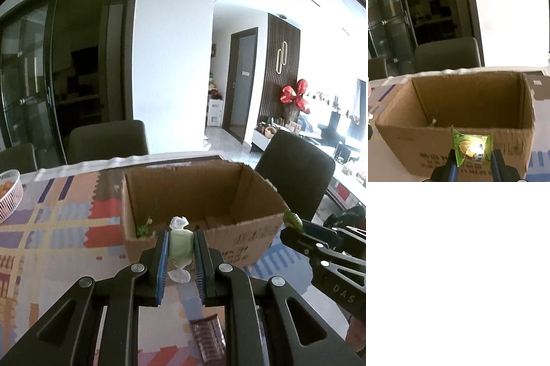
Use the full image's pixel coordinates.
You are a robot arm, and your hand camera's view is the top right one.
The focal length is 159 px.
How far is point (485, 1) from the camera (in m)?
1.076
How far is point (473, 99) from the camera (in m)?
0.325
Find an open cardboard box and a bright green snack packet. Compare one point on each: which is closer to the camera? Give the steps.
Open cardboard box: at (411, 139), depth ≈ 21.0 cm
Bright green snack packet: at (472, 145), depth ≈ 10.4 cm
Compare the depths: 10.4 < 21.0
Closer: bright green snack packet
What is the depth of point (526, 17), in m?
1.104
